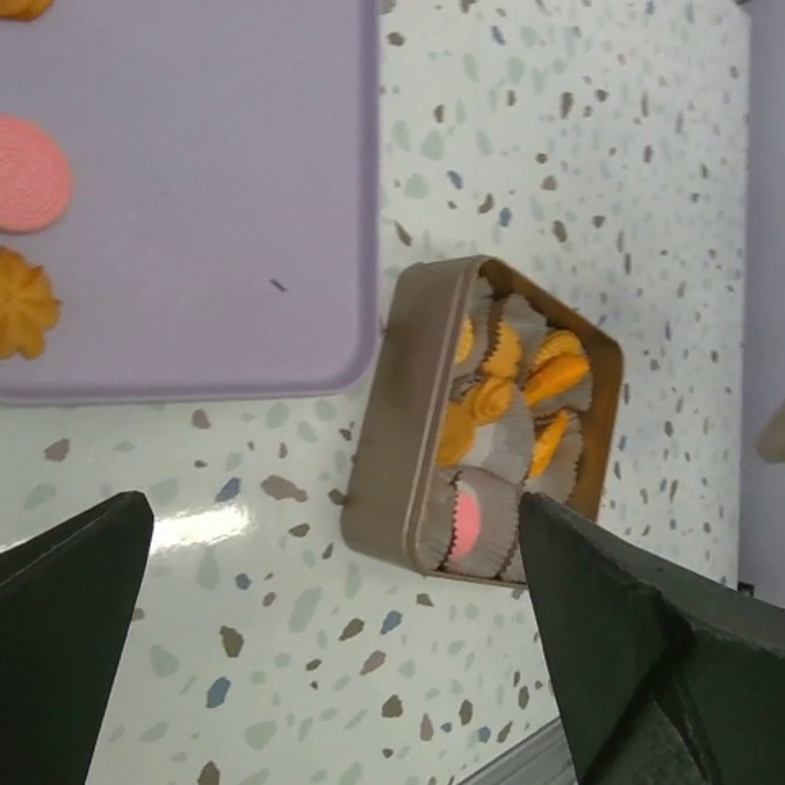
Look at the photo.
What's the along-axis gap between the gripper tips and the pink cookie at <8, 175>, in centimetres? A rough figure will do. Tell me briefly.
Roughly 15 cm.
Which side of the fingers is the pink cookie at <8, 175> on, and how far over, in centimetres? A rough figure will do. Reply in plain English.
Roughly 13 cm to the left for the pink cookie at <8, 175>.
